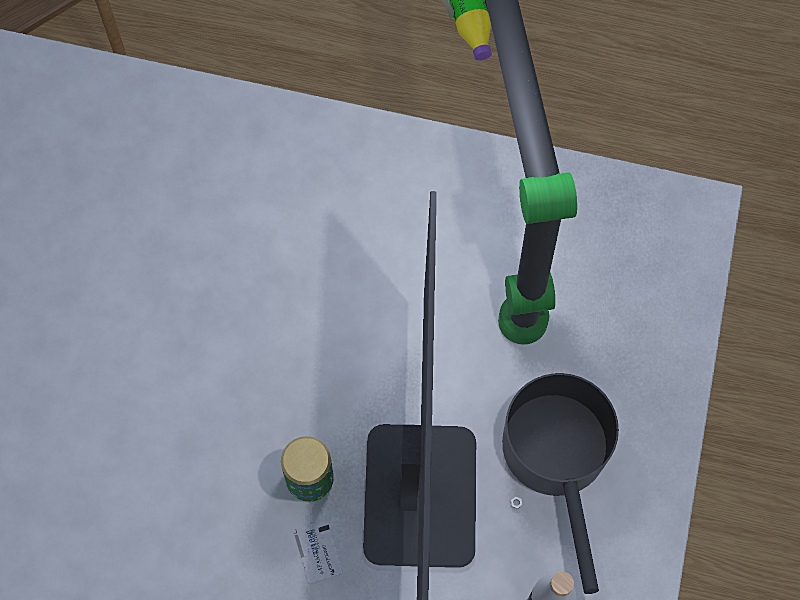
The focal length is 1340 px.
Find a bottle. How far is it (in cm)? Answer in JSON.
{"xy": [474, 26], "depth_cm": 224.0}
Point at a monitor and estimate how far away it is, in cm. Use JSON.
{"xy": [448, 475], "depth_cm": 206.7}
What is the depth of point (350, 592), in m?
2.008
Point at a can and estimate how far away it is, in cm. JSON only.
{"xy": [307, 468], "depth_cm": 196.7}
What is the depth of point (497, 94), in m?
3.296
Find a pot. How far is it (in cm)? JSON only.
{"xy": [562, 447], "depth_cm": 209.1}
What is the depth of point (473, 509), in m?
2.047
